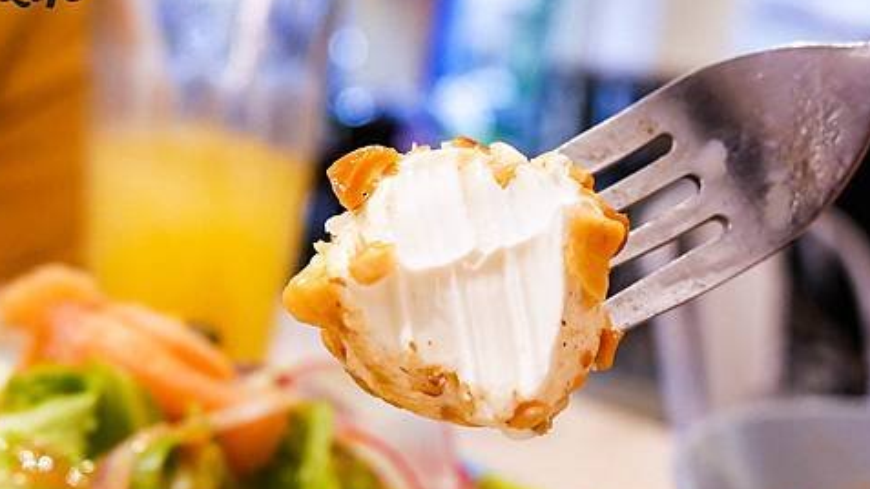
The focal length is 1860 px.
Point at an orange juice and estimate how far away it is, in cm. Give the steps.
Pixel: (197, 225)
Edge pixels: (95, 134), (278, 296)
Span in pixels = sqrt((278 - 95)**2 + (296 - 134)**2) = 244 px
True span ~ 6.9 cm
Depth = focal length * true span / span in pixels = 1860 * 6.9 / 244 = 52.6 cm
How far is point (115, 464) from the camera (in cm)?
33.6
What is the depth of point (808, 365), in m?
0.735
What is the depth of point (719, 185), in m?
0.265
